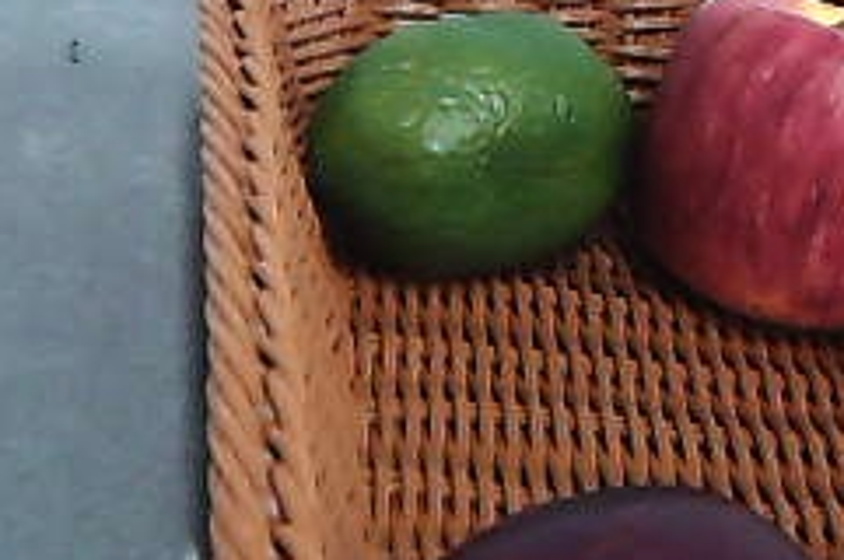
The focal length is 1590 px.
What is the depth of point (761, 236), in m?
0.336
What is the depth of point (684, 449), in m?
0.324
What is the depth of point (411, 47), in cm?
34.3
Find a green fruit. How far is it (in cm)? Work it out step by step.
Pixel: (471, 138)
Endpoints: (309, 145), (628, 145)
Apparent size = 628 − 309 = 319 px
Actual size ≈ 7.2 cm
Distance = focal length × actual size ÷ apparent size = 1590 × 7.2 ÷ 319 = 35.9 cm
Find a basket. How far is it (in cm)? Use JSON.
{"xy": [383, 411], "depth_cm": 32.0}
